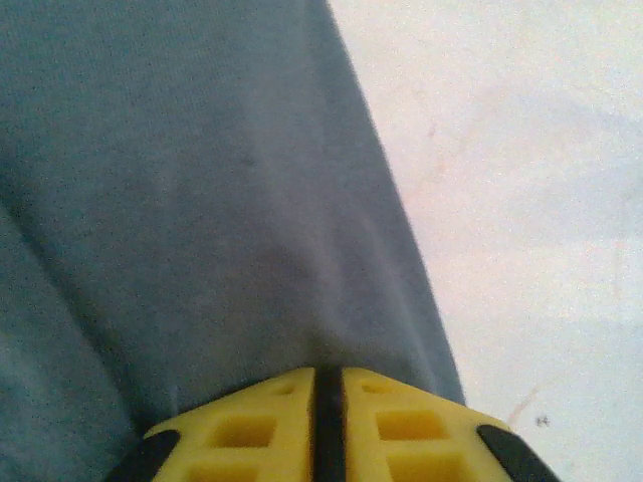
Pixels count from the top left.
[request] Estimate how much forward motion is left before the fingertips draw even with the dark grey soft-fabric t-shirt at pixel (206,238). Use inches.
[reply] 0.4 inches
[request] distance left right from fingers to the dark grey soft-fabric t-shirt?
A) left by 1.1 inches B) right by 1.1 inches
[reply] A) left by 1.1 inches
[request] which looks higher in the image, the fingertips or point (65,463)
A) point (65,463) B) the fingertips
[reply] B) the fingertips
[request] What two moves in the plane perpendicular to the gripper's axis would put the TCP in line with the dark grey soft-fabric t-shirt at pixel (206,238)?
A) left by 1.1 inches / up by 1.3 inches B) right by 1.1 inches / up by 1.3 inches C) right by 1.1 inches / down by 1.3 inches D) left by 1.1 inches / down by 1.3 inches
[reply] A) left by 1.1 inches / up by 1.3 inches
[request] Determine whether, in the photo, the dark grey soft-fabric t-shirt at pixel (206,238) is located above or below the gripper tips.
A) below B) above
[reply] B) above
